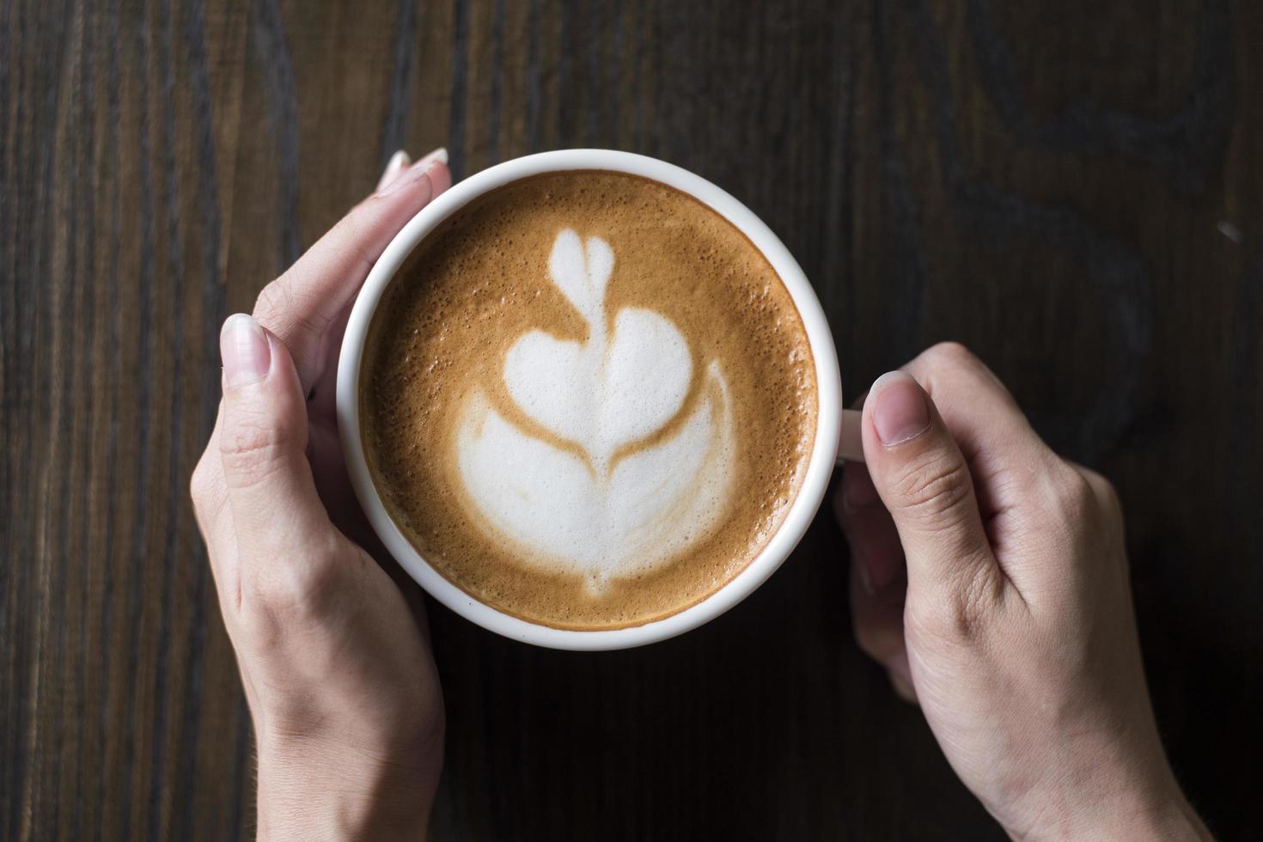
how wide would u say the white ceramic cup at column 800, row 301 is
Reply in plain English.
104 millimetres wide.
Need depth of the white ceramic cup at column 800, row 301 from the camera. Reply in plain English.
It's about 268 millimetres away.
